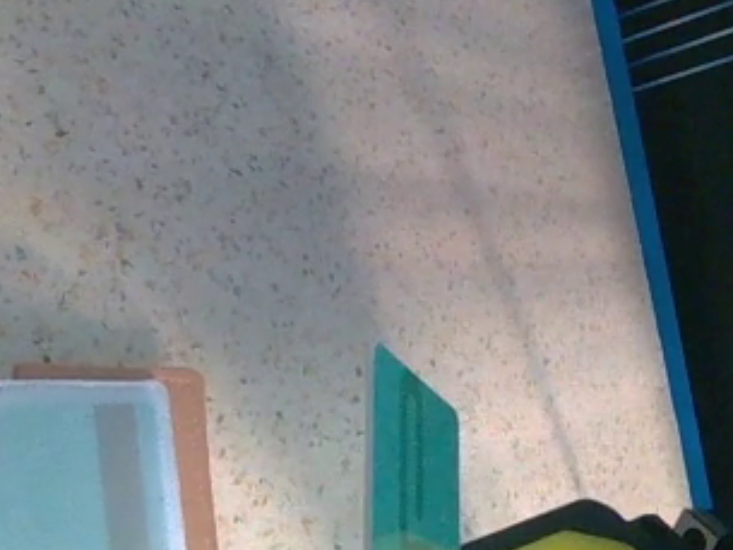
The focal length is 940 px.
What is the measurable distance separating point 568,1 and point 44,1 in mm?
412

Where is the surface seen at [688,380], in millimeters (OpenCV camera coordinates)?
(228, 76, 661)

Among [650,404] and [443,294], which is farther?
[650,404]

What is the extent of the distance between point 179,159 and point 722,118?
49.5cm

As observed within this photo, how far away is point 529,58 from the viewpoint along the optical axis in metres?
0.518

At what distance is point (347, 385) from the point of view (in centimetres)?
31.7

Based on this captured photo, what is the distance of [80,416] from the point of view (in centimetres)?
21.3

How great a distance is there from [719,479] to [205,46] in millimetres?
516

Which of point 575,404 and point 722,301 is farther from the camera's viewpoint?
point 722,301

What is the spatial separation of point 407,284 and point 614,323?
219mm

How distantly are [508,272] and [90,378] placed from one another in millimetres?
253

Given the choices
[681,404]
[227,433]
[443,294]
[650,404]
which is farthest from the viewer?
[681,404]

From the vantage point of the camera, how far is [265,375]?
284mm

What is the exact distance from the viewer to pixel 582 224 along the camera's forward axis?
533 mm

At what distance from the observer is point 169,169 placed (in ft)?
0.886

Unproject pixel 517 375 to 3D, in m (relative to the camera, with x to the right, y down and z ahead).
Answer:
(0.069, 0.047, 0.426)

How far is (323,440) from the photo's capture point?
300mm

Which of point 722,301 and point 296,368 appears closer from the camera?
point 296,368

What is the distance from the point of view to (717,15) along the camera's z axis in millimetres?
664

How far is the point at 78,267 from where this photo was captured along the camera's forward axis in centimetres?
23.5

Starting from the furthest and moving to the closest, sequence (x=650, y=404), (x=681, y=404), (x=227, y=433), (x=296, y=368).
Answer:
1. (x=681, y=404)
2. (x=650, y=404)
3. (x=296, y=368)
4. (x=227, y=433)

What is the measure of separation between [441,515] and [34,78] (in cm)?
17.5

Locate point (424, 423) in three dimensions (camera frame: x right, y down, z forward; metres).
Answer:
(0.007, 0.018, 0.111)
